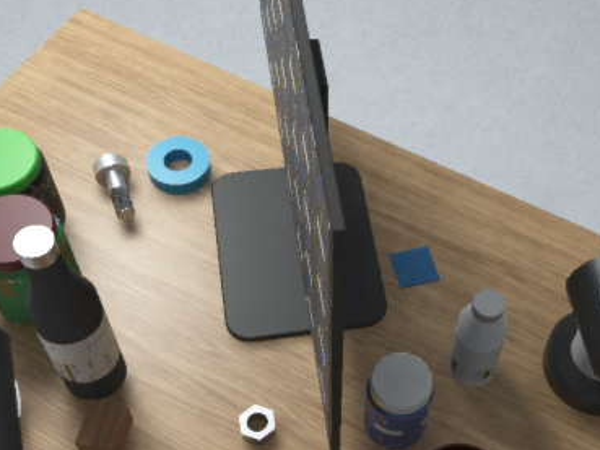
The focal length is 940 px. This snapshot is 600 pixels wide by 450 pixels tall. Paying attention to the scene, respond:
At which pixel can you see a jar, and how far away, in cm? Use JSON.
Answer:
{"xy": [397, 402], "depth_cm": 82.9}

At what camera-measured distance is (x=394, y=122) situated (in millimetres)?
2239

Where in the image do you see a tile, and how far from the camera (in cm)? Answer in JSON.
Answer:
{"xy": [413, 267], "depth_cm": 102.6}

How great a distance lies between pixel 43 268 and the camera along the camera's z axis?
2.574 ft

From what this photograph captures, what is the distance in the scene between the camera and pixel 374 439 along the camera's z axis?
2.946ft

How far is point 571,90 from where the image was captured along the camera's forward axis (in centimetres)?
229.4

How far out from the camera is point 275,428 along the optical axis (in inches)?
36.35

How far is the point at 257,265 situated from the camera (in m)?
1.02

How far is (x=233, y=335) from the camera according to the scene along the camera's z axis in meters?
0.98

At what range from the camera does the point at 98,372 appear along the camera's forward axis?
90.8cm
